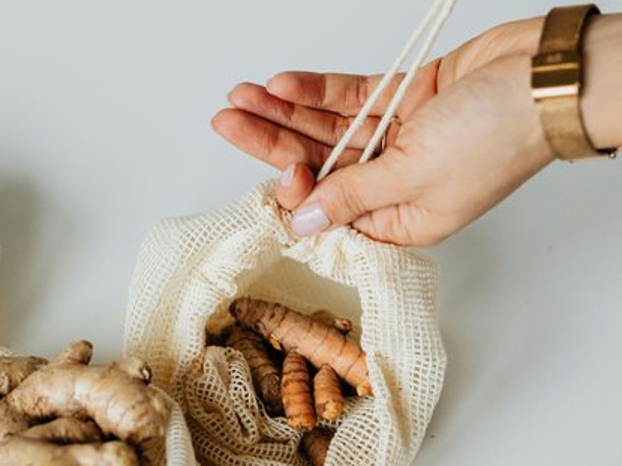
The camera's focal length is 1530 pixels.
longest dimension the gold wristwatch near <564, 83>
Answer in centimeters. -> about 6.2 centimetres
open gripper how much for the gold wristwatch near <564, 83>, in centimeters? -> about 2.0 centimetres
